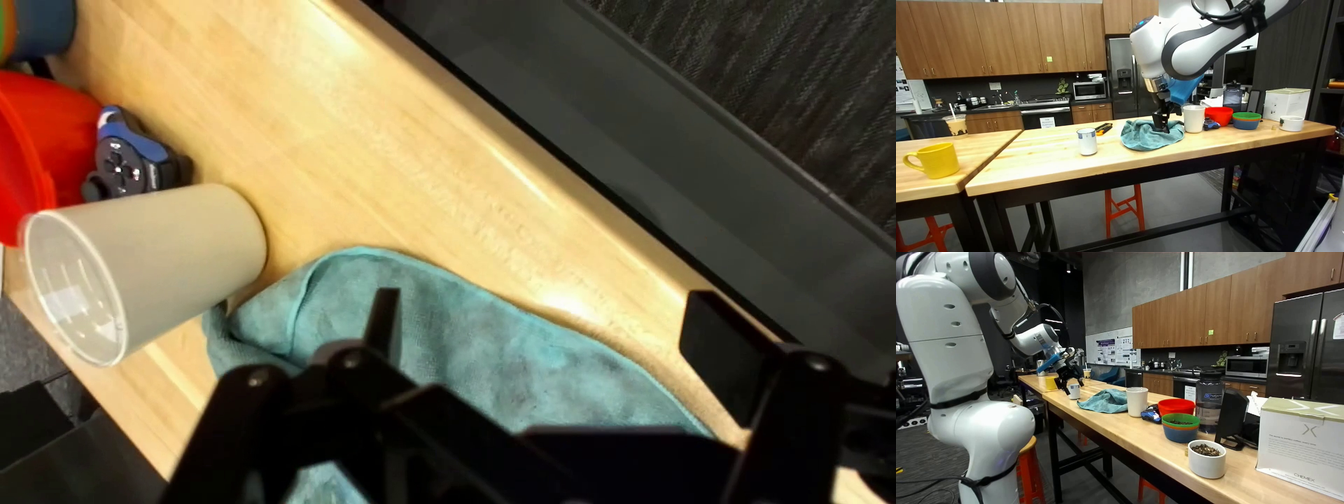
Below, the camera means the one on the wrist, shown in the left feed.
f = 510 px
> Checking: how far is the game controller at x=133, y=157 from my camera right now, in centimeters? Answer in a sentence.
Along the camera's viewing axis, the game controller at x=133, y=157 is 36.5 centimeters out.
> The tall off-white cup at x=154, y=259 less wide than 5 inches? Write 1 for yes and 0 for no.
1
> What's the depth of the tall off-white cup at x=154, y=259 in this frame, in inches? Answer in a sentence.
The distance from the camera to the tall off-white cup at x=154, y=259 is 11.8 inches.
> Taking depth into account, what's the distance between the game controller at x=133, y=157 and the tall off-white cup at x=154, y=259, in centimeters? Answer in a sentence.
The distance from the game controller at x=133, y=157 to the tall off-white cup at x=154, y=259 is 11.0 centimeters.
